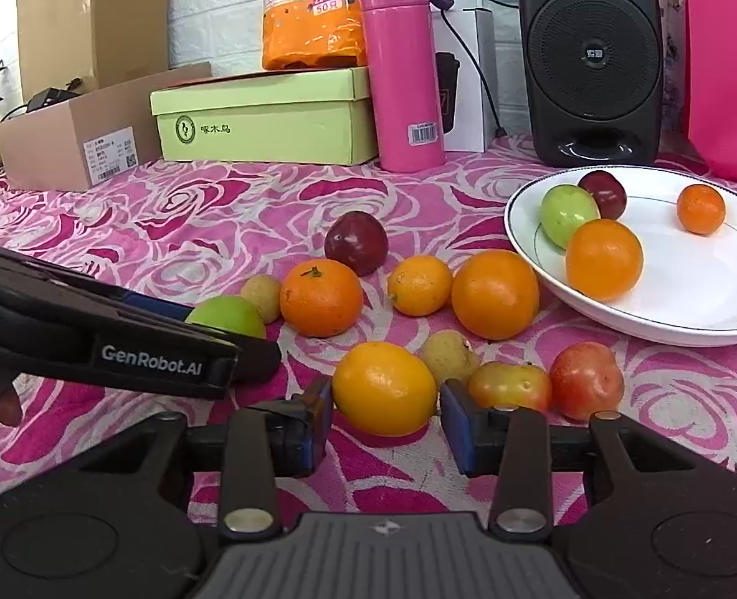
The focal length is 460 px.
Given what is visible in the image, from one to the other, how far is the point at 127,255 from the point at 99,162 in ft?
0.829

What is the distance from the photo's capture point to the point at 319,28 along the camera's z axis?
408 millimetres

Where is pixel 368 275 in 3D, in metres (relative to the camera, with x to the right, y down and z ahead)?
(0.000, -0.014, 0.272)

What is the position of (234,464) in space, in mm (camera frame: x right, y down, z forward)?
(-23, 28, 73)

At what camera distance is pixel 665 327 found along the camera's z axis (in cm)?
16.7

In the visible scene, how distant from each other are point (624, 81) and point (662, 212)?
120mm

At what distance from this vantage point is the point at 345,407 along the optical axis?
13.4 cm

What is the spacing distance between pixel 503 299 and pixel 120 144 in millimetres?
520

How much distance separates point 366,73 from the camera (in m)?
0.392

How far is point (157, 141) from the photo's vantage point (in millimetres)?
557

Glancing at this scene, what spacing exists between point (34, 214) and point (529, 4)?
57.5 centimetres

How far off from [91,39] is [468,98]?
50.3 cm

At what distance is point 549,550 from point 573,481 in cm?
9.8

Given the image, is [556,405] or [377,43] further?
[377,43]

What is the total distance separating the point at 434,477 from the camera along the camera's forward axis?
0.157m

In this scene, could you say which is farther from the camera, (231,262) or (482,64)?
(482,64)

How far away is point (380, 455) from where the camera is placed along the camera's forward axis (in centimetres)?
16.8

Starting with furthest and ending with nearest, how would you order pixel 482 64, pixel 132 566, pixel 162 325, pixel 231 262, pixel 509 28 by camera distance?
pixel 509 28 → pixel 482 64 → pixel 231 262 → pixel 162 325 → pixel 132 566

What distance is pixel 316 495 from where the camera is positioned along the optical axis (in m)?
0.155

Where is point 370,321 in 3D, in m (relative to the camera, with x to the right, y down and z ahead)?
(0.001, 0.011, 0.237)

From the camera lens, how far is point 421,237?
0.303 metres

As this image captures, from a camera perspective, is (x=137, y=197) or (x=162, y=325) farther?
(x=137, y=197)

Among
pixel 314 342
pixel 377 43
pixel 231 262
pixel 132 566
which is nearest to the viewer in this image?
pixel 132 566
